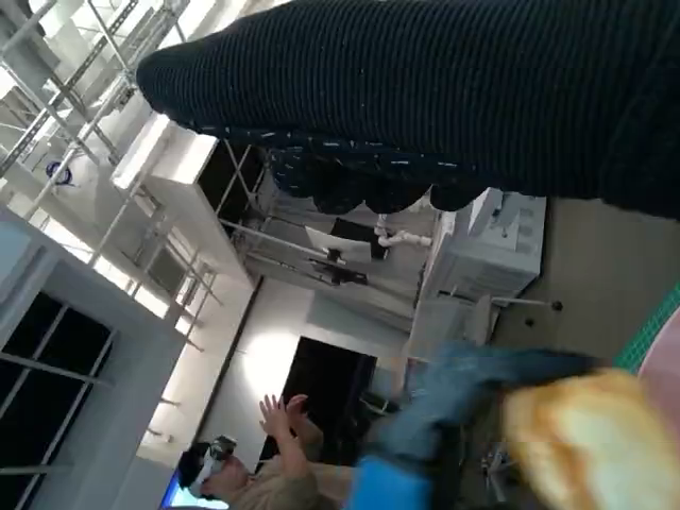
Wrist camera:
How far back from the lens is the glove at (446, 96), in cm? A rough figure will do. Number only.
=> 8
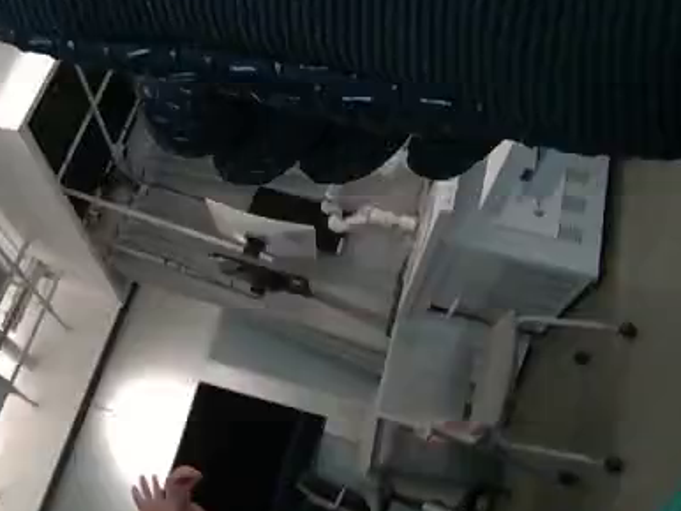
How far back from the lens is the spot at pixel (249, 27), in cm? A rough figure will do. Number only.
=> 8
